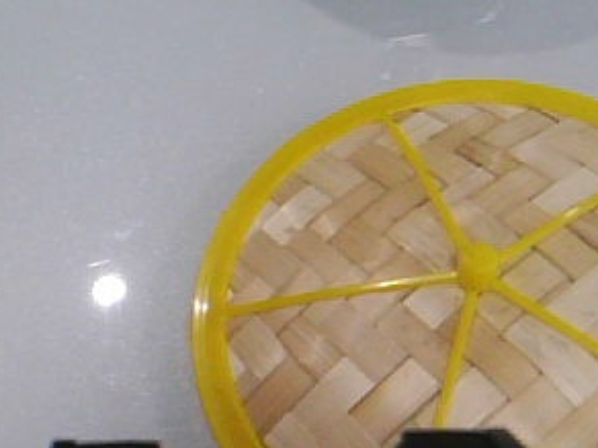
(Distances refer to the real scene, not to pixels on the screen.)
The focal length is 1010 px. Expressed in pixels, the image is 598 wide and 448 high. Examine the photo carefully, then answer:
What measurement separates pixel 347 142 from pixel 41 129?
15.1cm

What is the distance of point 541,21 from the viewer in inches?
19.08

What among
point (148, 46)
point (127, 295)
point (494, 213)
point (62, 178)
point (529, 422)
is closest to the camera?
point (529, 422)

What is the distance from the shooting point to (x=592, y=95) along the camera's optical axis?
0.46 meters

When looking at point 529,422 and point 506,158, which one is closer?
point 529,422

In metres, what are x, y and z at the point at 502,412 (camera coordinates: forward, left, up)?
(0.346, -0.069, -0.064)

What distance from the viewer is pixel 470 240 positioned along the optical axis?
14.87 inches

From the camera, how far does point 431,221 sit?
0.39 meters

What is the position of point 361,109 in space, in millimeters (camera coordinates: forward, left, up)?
(441, -27, 50)

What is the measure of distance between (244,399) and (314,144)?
0.391 feet

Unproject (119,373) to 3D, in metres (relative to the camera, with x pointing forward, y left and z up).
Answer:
(0.407, 0.073, -0.061)

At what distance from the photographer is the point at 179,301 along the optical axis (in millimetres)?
422

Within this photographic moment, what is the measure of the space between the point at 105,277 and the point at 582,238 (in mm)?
196

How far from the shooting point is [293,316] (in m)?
0.38

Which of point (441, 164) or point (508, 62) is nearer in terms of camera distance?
point (441, 164)

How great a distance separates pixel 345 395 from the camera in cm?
35.9

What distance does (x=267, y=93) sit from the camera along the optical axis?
47.7cm

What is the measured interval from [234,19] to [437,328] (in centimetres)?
21.4

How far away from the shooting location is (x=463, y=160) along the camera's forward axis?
40.9 centimetres

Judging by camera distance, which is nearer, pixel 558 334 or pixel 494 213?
pixel 558 334

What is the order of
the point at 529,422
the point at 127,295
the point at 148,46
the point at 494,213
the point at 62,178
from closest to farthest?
the point at 529,422 → the point at 494,213 → the point at 127,295 → the point at 62,178 → the point at 148,46

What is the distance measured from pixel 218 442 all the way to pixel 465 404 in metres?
0.09
